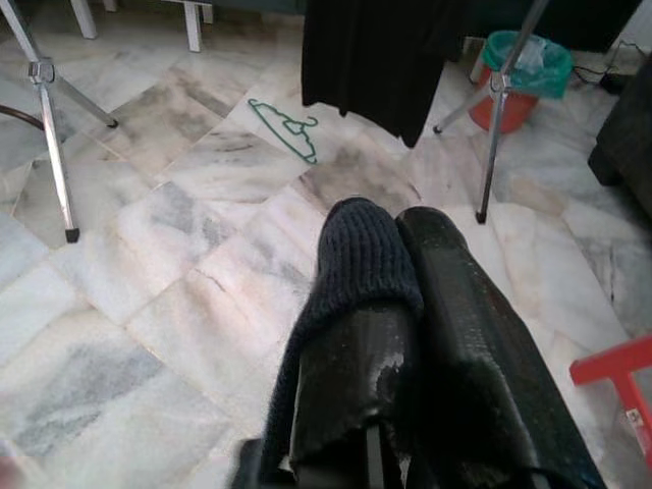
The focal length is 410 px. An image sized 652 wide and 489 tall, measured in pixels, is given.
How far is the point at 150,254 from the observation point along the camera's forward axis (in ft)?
3.145

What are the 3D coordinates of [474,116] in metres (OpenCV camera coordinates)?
(0.518, -0.431, 1.465)

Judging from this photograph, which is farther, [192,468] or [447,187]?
[447,187]

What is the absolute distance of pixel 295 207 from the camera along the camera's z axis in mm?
1104

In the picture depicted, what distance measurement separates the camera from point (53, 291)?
87.3 centimetres

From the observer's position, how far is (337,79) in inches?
41.86

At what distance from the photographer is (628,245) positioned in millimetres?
1182

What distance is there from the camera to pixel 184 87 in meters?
1.378

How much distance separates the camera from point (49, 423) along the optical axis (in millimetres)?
725

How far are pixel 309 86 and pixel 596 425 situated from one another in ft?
3.404

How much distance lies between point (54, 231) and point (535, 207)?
128.6 cm

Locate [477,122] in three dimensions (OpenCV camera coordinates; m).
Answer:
(0.527, -0.408, 1.459)

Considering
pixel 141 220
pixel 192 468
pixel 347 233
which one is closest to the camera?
pixel 347 233

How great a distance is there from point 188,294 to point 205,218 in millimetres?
220

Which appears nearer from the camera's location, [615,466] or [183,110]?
[615,466]

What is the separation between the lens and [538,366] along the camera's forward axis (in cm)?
6.3

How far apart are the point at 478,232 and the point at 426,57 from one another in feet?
1.624

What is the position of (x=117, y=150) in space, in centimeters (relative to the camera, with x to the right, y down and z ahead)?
(-58.9, -24.7, 115.5)

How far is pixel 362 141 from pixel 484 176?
0.394 meters

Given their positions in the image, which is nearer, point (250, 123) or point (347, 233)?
point (347, 233)

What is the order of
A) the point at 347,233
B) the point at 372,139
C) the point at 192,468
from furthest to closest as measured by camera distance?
the point at 372,139
the point at 192,468
the point at 347,233

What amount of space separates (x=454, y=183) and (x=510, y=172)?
0.218m

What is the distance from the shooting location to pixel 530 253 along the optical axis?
111.1 centimetres
